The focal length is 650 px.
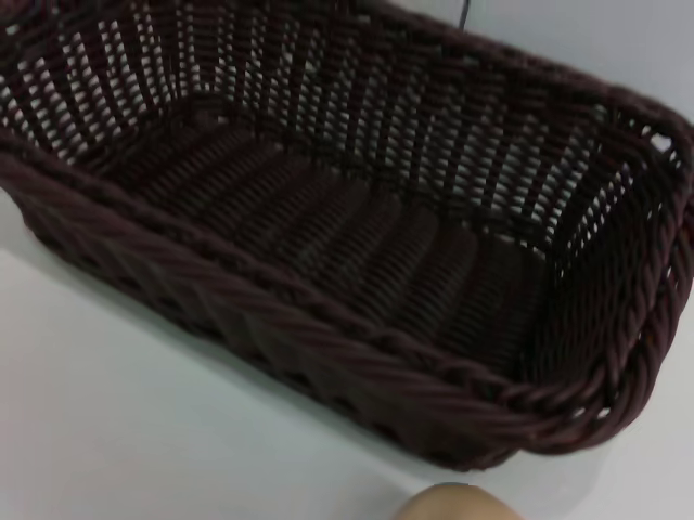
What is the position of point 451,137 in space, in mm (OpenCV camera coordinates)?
(50, -65, 340)

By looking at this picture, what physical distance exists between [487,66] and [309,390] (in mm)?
173

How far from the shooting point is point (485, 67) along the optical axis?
0.315 meters

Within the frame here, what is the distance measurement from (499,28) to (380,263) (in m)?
0.144

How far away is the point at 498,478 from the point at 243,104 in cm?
25.1

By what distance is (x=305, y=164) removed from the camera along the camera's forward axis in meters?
0.378

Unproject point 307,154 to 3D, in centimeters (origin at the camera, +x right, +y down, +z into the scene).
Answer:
(-2.7, -6.3, 38.4)

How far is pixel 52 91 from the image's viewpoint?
32.3cm

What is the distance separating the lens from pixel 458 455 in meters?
0.243

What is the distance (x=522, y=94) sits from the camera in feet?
1.025

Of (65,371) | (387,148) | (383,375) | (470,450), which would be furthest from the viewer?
(387,148)

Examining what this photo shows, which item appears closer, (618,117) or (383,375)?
(383,375)

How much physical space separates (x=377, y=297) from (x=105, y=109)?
0.579 ft

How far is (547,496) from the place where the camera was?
0.867ft

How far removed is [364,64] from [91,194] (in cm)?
17.3

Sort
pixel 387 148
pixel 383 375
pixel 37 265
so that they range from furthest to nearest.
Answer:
pixel 387 148 > pixel 37 265 > pixel 383 375

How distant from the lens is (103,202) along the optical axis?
0.221 m

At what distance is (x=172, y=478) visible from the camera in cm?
24.8

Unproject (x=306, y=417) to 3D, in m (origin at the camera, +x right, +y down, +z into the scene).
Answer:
(-0.020, 0.065, 0.274)

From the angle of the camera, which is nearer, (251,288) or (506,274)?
(251,288)

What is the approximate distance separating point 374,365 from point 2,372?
0.175m

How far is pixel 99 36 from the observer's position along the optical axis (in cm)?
33.4

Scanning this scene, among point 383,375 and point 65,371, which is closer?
point 383,375
